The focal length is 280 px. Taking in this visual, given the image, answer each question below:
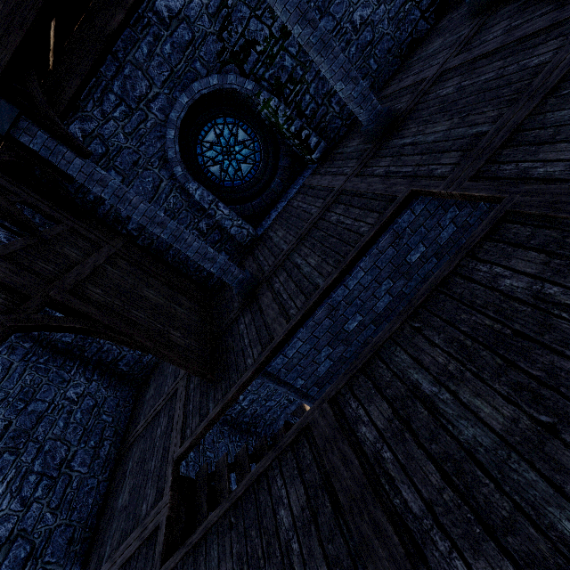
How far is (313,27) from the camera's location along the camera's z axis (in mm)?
5203

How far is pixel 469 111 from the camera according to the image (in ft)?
14.1

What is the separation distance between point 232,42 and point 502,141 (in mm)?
7049

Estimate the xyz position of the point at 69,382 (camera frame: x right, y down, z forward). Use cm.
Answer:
(-619, 281, 820)

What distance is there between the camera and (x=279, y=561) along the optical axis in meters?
2.55

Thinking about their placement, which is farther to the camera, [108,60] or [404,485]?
[108,60]

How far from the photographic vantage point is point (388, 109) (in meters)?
5.96

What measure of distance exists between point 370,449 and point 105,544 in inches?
233

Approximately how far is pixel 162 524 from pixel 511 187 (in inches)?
245

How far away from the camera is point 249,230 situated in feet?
28.8

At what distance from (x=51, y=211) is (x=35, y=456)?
538 cm

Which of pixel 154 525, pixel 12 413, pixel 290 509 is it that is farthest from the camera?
pixel 12 413

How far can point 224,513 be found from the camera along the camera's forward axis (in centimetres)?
339

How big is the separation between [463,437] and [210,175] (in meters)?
9.30

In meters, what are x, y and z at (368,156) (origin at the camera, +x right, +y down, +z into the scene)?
(1.81, -2.80, 6.19)

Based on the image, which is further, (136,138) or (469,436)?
(136,138)

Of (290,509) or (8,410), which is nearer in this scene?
(290,509)

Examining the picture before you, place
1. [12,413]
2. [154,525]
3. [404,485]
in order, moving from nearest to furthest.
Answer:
[404,485] → [154,525] → [12,413]

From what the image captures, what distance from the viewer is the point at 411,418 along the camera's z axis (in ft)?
7.87

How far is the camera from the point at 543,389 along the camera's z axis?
1865 millimetres

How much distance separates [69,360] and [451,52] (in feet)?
41.7

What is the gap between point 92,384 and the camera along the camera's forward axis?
8656 mm

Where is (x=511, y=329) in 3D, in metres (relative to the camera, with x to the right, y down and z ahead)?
(1.76, 0.34, 2.21)
